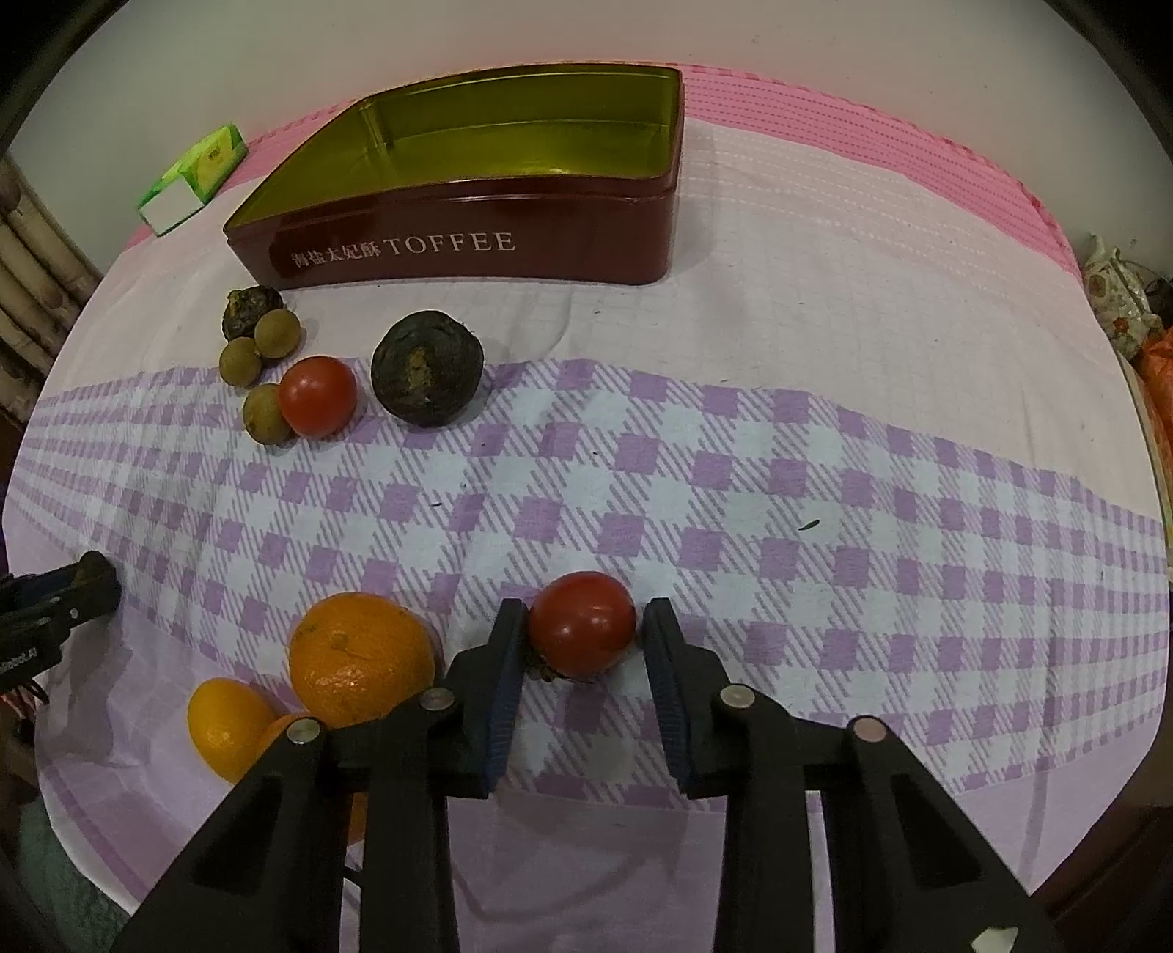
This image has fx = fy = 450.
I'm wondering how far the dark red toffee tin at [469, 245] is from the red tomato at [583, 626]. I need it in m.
around 0.152 m
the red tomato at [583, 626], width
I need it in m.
around 0.027 m
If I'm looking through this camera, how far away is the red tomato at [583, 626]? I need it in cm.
around 10.2 cm
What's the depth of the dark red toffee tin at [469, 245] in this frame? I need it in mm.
around 158 mm
